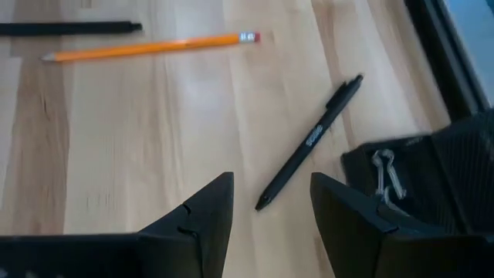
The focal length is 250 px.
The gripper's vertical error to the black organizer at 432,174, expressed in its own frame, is 0.029 metres down.
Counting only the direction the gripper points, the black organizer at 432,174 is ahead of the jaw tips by 0.060 metres.
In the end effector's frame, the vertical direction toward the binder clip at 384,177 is down.
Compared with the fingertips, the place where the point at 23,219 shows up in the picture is lower.
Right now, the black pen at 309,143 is 0.094 metres from the gripper tips.
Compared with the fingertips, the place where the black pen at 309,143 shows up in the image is higher.
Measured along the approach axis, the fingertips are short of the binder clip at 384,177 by 0.068 metres.
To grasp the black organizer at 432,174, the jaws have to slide right.
